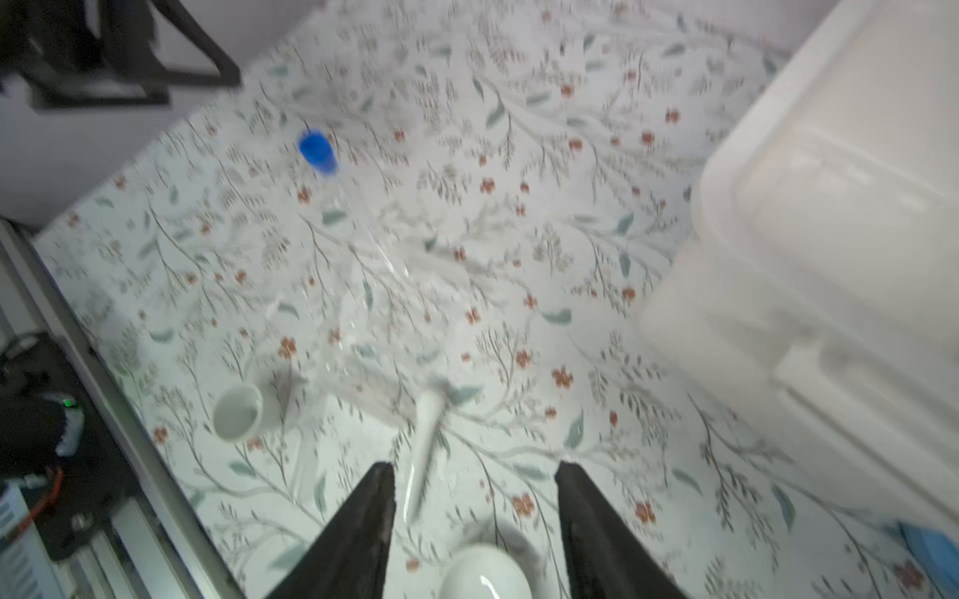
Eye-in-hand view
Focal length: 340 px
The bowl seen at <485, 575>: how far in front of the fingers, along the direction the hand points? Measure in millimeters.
About 66 mm

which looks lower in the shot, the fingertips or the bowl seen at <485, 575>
The bowl seen at <485, 575>

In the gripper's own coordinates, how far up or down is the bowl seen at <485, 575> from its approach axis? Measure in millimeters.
189 mm down

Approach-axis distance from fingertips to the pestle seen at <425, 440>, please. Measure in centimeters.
About 12.6 cm

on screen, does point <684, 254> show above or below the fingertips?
Above

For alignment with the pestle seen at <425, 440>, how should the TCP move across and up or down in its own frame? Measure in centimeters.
3.7 cm to the left; 13.1 cm down

